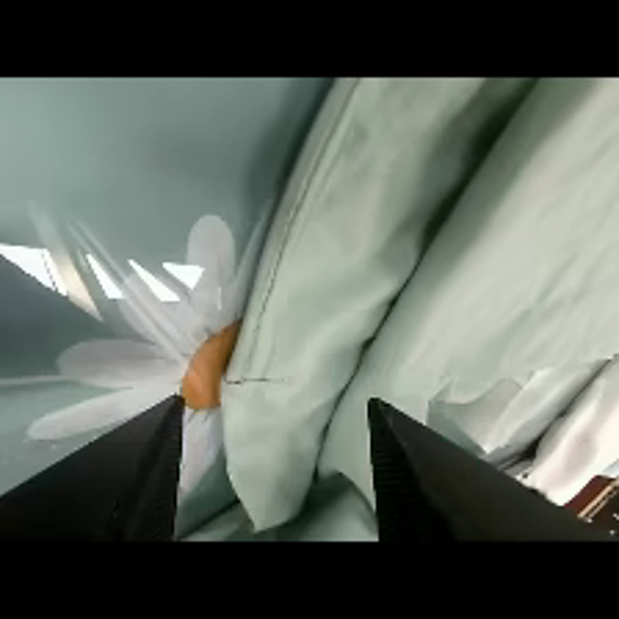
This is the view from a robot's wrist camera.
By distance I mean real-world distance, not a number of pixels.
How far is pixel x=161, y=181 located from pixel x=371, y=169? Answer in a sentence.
The distance of pixel x=161, y=181 from pixel x=371, y=169 is about 2.7 inches.
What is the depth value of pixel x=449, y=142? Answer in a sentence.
Looking through the camera, pixel x=449, y=142 is about 7.9 inches away.
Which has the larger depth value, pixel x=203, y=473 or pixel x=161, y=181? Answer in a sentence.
In terms of distance to the camera, between pixel x=203, y=473 and pixel x=161, y=181 the larger belongs to pixel x=203, y=473.
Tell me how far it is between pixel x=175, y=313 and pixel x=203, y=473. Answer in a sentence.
The real-world distance between pixel x=175, y=313 and pixel x=203, y=473 is approximately 3.5 inches.
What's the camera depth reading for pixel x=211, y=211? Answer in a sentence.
Pixel x=211, y=211 lies at roughly 6.0 inches from the camera.
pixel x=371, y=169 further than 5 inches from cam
yes
